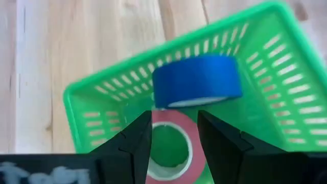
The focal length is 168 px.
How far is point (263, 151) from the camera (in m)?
0.060
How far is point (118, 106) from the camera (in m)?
0.159
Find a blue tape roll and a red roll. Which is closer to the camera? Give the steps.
Blue tape roll: pixel (196, 82), depth ~ 9.7 cm
Red roll: pixel (171, 153), depth ~ 14.4 cm
Compare the depths: 9.7 < 14.4
Answer: blue tape roll
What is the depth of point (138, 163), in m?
0.069
